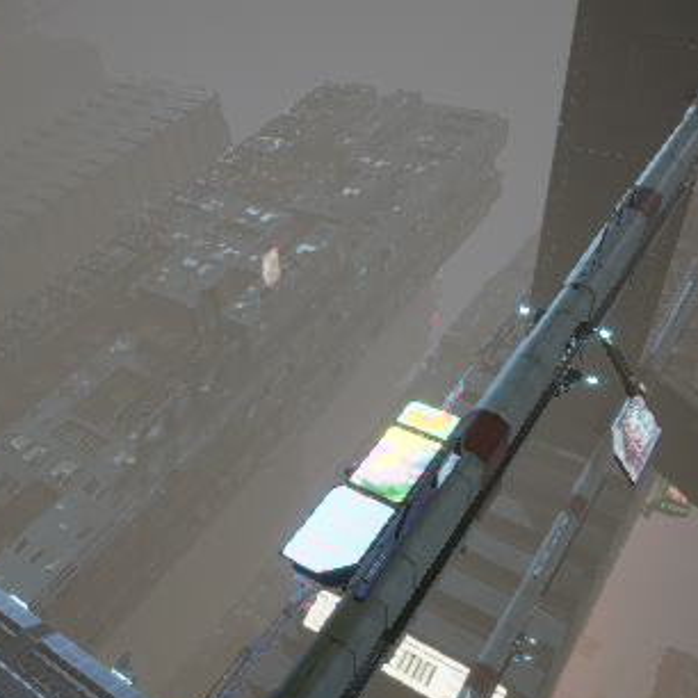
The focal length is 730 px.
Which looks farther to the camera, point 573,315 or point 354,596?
point 573,315

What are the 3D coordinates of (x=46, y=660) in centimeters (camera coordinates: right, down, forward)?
(-1086, 1119, 2394)

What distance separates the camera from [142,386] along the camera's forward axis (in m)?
57.8

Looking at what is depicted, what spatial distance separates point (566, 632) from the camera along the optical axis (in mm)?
39575

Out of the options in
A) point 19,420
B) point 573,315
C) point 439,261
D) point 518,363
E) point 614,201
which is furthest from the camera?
point 439,261

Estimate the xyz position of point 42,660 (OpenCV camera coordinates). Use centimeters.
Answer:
(-1108, 1124, 2403)

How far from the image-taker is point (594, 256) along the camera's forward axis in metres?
17.2

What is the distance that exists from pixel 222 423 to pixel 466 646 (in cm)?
2565

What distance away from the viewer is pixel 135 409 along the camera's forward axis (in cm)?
5624

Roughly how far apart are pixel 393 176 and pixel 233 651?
4830 centimetres

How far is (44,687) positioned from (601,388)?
1224 inches

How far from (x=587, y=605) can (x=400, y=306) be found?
38424mm

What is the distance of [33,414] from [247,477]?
19.0 m

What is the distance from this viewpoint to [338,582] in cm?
1216

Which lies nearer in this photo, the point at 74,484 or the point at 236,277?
the point at 74,484

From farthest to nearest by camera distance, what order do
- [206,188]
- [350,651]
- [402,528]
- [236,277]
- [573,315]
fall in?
[206,188] → [236,277] → [573,315] → [402,528] → [350,651]

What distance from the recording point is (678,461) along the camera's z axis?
1562 inches

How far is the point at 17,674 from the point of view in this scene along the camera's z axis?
23.5 m

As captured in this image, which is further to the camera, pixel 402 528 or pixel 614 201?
pixel 614 201

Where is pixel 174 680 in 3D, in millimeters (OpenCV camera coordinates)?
(-15922, 30266, 61822)

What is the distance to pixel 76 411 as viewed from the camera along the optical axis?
5467 centimetres

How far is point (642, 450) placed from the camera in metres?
42.0

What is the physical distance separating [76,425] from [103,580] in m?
12.0
